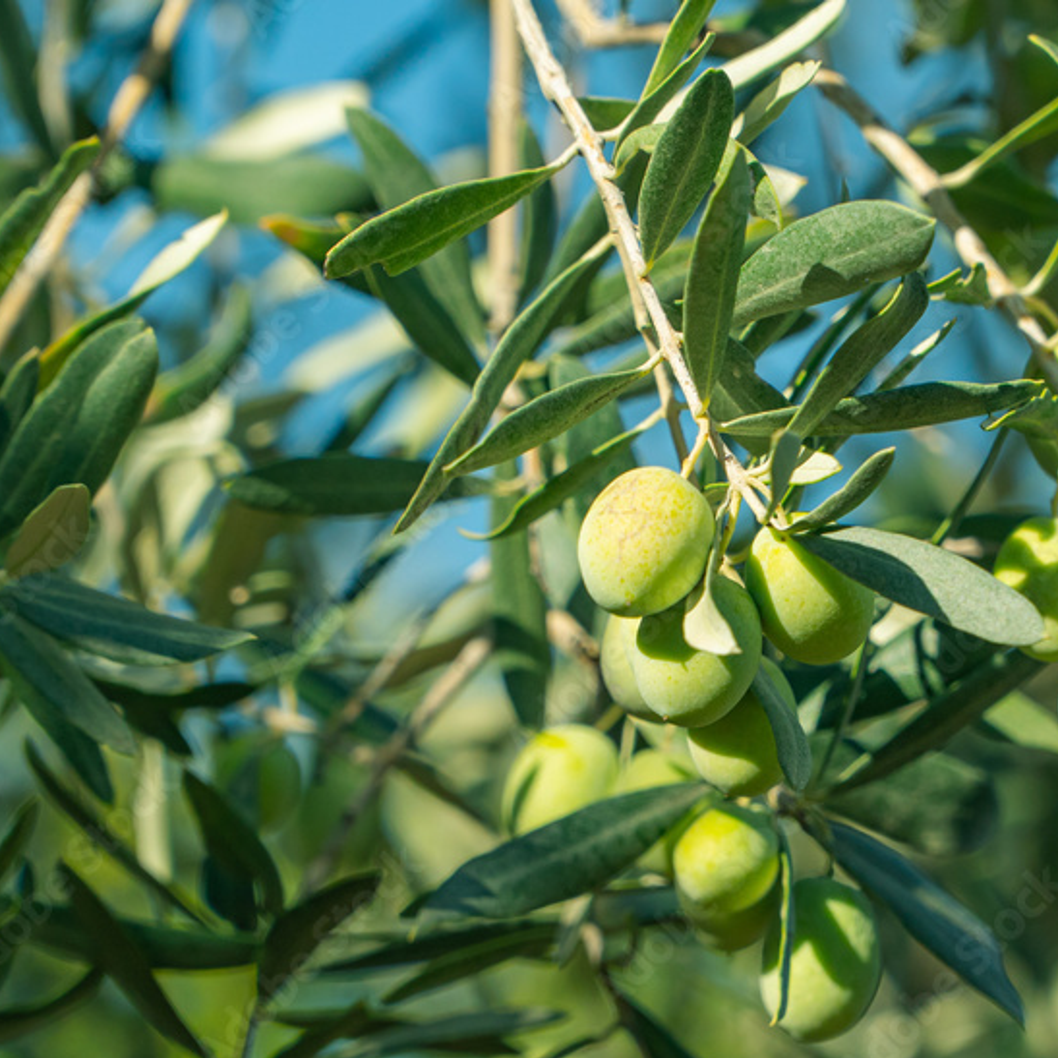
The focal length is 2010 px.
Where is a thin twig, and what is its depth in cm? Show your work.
Pixel: (395, 753)
Edges: (304, 888), (484, 635)
Size in pixels = √((484 − 304)² + (888 − 635)²) = 310 px
Physical size ≈ 5.8 cm
Distance from the camera = focal length × physical size ÷ size in pixels = 2010 × 5.8 ÷ 310 = 37.6 cm
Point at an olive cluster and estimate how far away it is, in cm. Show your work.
Pixel: (718, 734)
Edges: (637, 470), (803, 1039)
Size in pixels = √((803 − 637)² + (1039 − 470)²) = 593 px
Physical size ≈ 7.8 cm
Distance from the camera = focal length × physical size ÷ size in pixels = 2010 × 7.8 ÷ 593 = 26.4 cm
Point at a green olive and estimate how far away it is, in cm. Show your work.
Pixel: (824, 962)
Edges: (807, 1041), (840, 882)
Size in pixels = √((840 − 807)² + (1041 − 882)²) = 162 px
Physical size ≈ 2.3 cm
Distance from the camera = focal length × physical size ÷ size in pixels = 2010 × 2.3 ÷ 162 = 28.5 cm
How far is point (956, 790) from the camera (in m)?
0.335
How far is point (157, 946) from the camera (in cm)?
33.3
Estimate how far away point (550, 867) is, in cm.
28.5
